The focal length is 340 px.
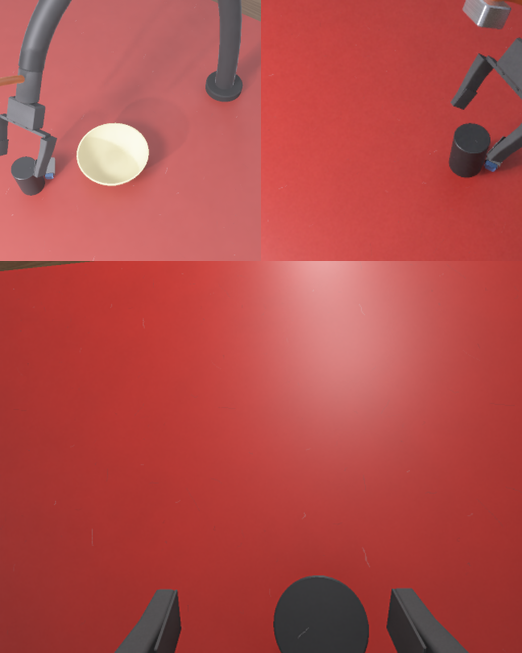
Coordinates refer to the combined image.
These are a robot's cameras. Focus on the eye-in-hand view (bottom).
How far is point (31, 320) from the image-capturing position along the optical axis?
44.3cm

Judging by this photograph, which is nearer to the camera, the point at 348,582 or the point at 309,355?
the point at 348,582

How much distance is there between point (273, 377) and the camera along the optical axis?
0.347 m

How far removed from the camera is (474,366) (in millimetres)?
313

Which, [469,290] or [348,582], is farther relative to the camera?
[469,290]

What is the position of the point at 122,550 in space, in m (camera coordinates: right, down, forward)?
(-0.127, 0.086, 0.313)

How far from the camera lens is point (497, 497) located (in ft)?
0.892

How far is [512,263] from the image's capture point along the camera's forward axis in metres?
0.342

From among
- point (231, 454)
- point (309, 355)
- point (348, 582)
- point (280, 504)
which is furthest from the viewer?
point (309, 355)

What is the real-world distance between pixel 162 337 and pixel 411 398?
0.915 ft

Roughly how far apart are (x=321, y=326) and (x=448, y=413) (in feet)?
0.505

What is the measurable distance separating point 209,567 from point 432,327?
310 millimetres

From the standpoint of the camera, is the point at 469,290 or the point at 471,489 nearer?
the point at 471,489

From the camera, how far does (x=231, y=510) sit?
0.308 meters

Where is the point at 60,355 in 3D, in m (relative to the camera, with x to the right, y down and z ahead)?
(-0.243, -0.123, 0.412)

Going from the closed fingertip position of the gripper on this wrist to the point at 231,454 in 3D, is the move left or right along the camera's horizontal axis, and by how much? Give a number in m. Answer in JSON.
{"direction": "left", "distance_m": 0.040}

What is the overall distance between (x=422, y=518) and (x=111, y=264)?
48.2 centimetres

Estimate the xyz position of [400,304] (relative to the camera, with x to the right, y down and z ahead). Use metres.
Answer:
(0.143, -0.157, 0.350)

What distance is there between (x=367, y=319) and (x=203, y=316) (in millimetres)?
182

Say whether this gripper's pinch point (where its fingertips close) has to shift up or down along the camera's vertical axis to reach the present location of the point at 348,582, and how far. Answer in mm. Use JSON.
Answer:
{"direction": "down", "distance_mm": 28}

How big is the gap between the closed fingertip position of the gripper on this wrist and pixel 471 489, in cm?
20.4

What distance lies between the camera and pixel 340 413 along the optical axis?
1.053 ft

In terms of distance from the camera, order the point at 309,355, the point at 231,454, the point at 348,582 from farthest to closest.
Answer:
the point at 309,355 > the point at 231,454 > the point at 348,582

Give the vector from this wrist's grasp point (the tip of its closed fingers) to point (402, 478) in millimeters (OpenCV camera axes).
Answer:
(110, -53, 130)

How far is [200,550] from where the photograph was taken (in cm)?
30.0

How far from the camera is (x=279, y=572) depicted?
282 millimetres

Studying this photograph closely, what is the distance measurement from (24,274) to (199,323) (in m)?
0.293
